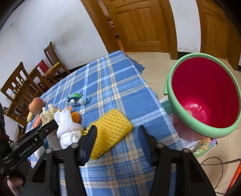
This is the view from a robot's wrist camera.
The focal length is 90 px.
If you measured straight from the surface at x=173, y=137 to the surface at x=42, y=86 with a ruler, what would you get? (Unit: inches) Roughly 102.6 inches
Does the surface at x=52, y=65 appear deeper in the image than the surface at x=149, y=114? Yes
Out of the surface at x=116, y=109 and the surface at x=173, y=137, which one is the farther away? The surface at x=116, y=109
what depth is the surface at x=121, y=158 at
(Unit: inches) Roughly 4.6 inches
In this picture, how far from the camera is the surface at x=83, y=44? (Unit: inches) Roughly 47.1 inches
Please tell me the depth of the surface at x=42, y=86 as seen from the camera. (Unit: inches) Roughly 68.1 inches
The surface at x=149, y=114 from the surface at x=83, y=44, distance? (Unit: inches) Roughly 60.4 inches
